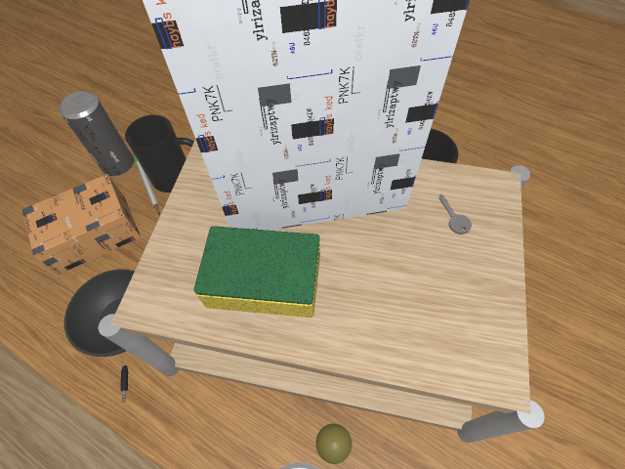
Operator: How far does the box near (79,225) sit from the sponge near (259,271), in cm? Return JSON.
Robot: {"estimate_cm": 34.2}
Operator: Is the box near (79,225) more distant from the camera than 110 cm? Return JSON.
Robot: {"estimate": false}
Operator: is the pencil near (147,186) behind the sponge near (259,271) depth-wise
Return JSON.
Robot: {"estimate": true}
